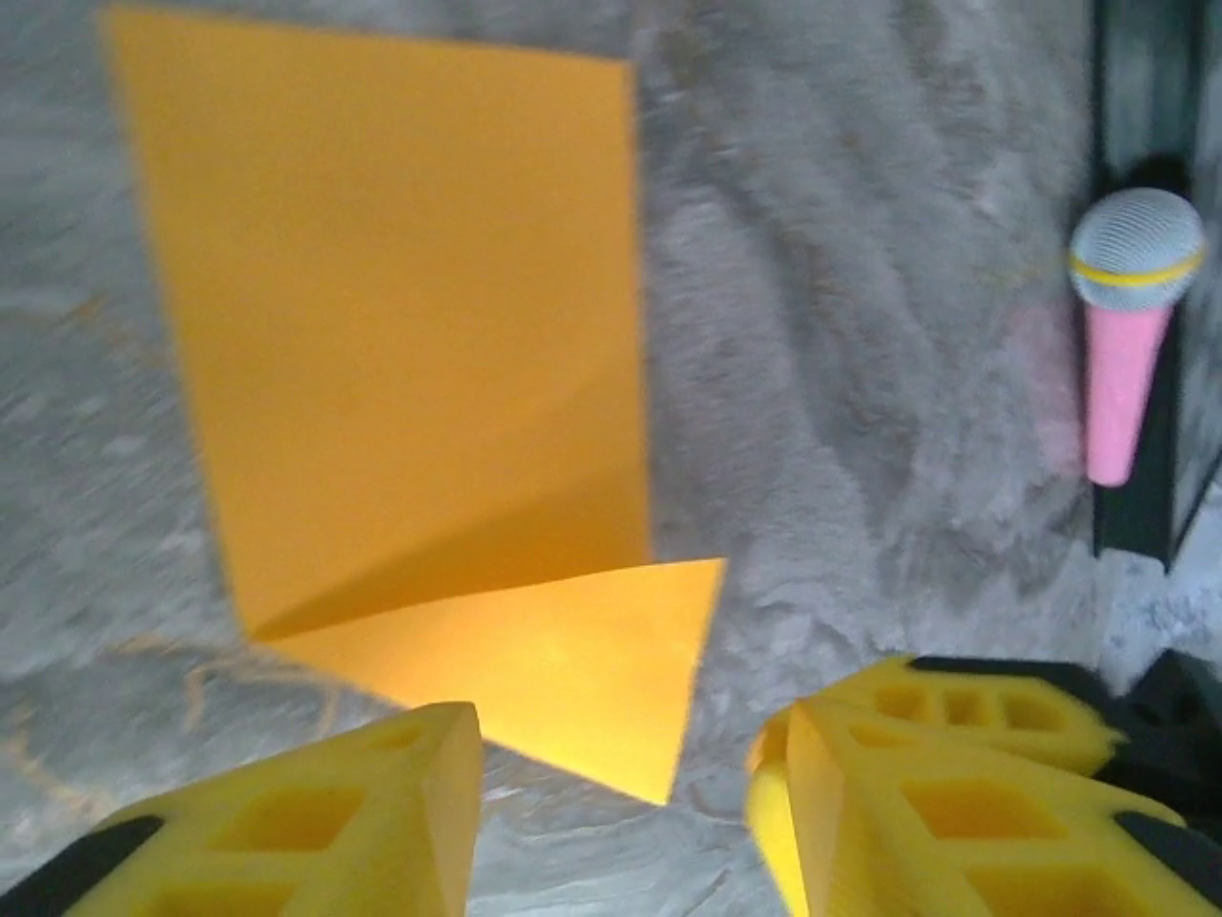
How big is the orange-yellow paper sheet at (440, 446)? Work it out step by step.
Actual size ≈ 14.5 cm
Edges: (366, 36), (494, 739)
Size in the image = √((494 - 366)² + (739 - 36)²) = 715 px
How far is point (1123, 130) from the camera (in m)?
0.353
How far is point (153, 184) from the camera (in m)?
0.111
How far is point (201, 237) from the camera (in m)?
0.116
